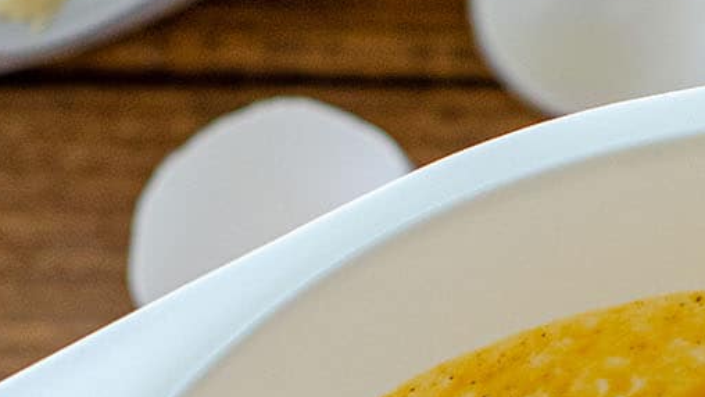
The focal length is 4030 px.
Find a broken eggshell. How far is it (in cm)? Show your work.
Position in the image: (250, 188)
Endpoints: (129, 250), (376, 125)
Size in pixels = sqrt((376 - 129)^2 + (250 - 125)^2) = 277 px
Actual size ≈ 4.3 cm
Depth = focal length * actual size / size in pixels = 4030 * 4.3 / 277 = 62.6 cm
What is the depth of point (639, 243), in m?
0.548
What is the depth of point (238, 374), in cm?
51.8
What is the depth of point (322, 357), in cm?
53.1
